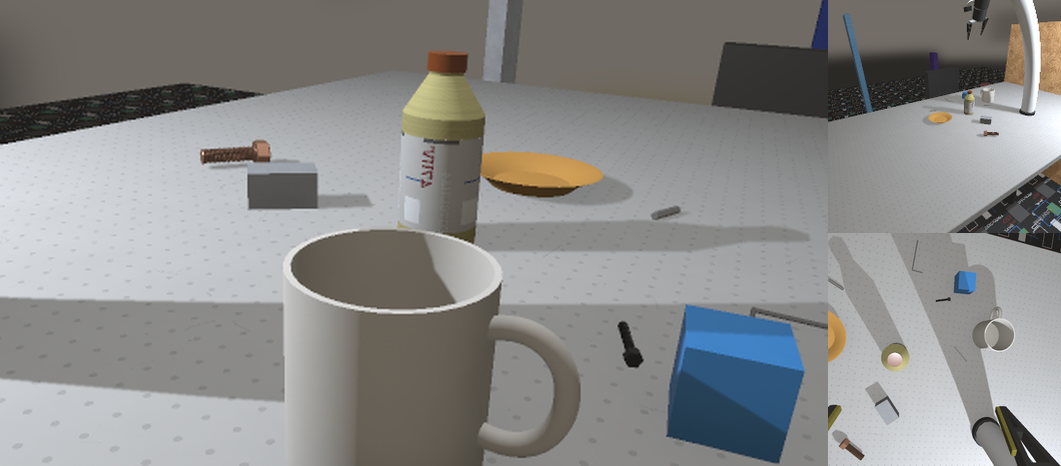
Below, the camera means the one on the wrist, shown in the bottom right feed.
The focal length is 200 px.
Input: Does the mug seen at (994, 333) lie beyond 100 centimetres of the camera?
Output: No
Input: how far away is the cube seen at (965, 282) from the camera in this shot
Report lengths in centimetres. Roughly is fine. Don't use digits.
Output: Fifty-three centimetres
Input: Can you tell how far the block seen at (887, 410) is from the camera in centimetres? Roughly is fine. Don't use digits.
Output: Fifty-two centimetres
Input: In this picture, how far from the camera is the bolt seen at (941, 300) in centimetres? Roughly is fine. Don't use digits.
Output: Fifty-six centimetres
Input: I'd like the distance from the camera to the bottle seen at (895, 357). Report lengths in centimetres. Roughly is fine. Don't use digits.
Output: Forty centimetres
Input: From the camera, how far is the surface at (938, 324) in centimetres? Roughly is fine. Don't use digits.
Output: Fifty-seven centimetres
